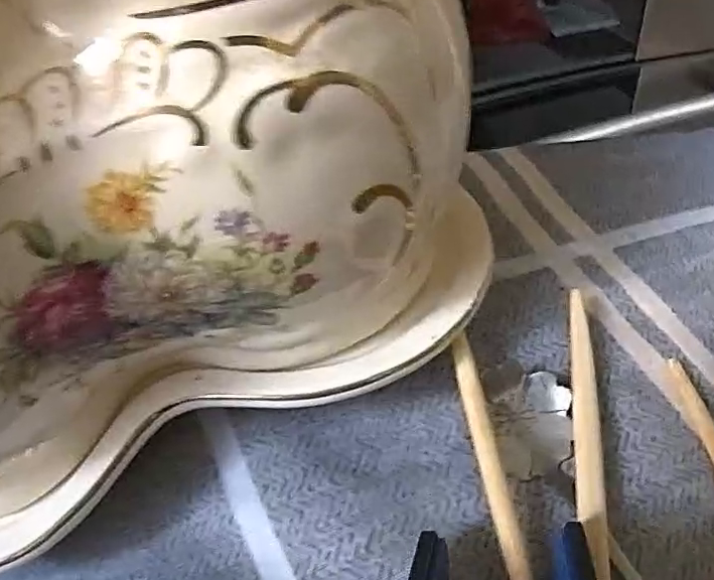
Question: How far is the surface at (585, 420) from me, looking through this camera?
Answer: 136 millimeters

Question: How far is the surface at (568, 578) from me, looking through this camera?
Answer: 91 millimeters

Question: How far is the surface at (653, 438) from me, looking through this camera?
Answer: 137 millimeters

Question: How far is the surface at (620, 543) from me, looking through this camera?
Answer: 119 millimeters

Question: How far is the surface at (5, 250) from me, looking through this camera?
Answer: 87 millimeters

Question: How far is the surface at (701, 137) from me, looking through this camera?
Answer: 232 millimeters

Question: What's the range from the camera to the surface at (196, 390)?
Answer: 134 millimeters

